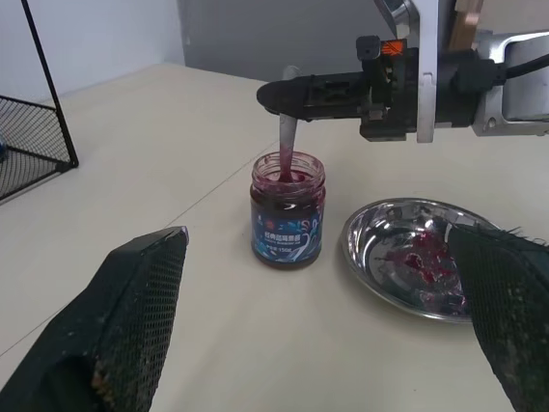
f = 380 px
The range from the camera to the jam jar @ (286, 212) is 27.5 cm.
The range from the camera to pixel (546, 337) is 6.3 cm.
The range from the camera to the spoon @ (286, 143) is 27.4 cm.
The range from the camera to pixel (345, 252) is 29.3 cm.
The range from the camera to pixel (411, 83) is 21.6 cm.
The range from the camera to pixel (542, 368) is 6.4 cm.
